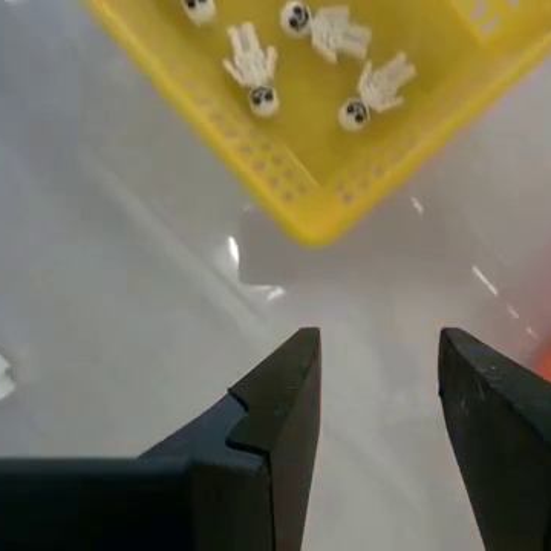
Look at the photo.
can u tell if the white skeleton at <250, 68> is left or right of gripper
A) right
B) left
B
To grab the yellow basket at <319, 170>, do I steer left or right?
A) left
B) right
A
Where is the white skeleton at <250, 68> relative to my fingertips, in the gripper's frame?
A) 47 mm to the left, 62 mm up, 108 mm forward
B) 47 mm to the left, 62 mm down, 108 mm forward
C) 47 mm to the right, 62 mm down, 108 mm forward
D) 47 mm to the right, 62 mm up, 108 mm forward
A
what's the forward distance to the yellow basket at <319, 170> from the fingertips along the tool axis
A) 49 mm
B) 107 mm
B
